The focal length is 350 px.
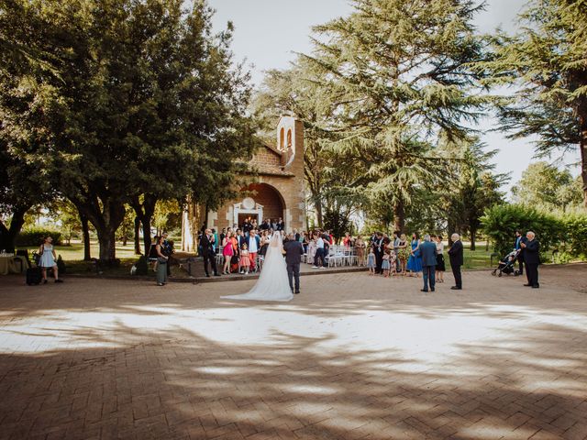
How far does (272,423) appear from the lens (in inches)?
127

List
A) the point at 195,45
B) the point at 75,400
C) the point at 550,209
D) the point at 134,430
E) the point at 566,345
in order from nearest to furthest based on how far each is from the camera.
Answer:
the point at 134,430, the point at 75,400, the point at 566,345, the point at 195,45, the point at 550,209

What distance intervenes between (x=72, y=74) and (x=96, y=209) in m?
6.19

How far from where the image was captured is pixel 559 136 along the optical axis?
20.2 meters

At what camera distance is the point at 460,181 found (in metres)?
31.5

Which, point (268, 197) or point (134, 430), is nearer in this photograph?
point (134, 430)

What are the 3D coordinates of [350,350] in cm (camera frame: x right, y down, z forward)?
(84, 192, 518)

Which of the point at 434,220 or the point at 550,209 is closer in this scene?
the point at 550,209

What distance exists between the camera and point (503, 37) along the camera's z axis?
1891cm

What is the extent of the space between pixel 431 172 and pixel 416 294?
1294 centimetres

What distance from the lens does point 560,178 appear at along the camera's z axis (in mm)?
61688

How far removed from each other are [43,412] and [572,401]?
5.34 m

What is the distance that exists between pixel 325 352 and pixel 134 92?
43.8 ft

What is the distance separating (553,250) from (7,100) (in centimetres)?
2603

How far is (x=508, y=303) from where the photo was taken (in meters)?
8.51

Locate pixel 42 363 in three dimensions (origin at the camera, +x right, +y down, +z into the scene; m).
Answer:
(-3.41, 1.95, 4.79)

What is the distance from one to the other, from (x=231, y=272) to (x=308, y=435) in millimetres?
11920

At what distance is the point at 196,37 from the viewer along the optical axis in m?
15.2

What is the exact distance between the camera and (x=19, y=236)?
123ft

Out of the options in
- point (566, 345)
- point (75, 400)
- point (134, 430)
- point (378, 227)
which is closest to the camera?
point (134, 430)

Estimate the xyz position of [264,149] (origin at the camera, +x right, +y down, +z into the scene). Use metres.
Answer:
(-2.01, -4.87, 24.47)

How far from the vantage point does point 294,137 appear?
24.2 m

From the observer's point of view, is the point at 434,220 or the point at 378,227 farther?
the point at 378,227
